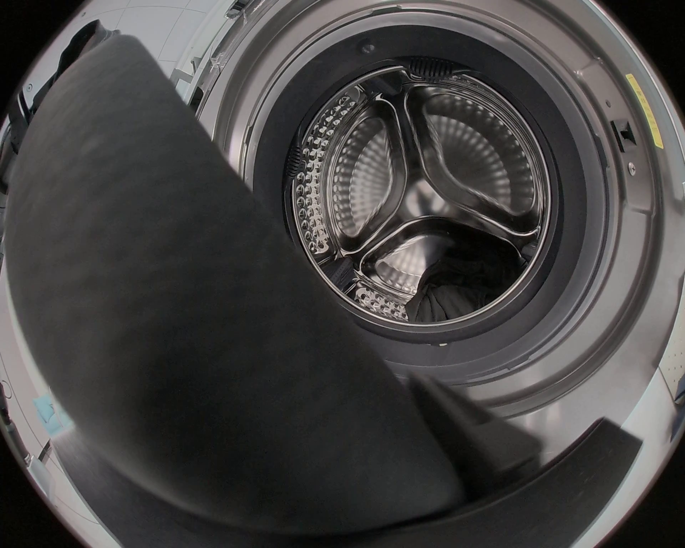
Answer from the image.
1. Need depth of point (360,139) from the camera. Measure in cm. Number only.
37.9
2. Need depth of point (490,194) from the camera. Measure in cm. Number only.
29.0
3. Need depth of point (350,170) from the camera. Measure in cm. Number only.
42.5
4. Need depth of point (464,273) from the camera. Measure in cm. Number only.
33.0
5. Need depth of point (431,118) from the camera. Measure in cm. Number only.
29.3
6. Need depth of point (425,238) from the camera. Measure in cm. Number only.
38.9
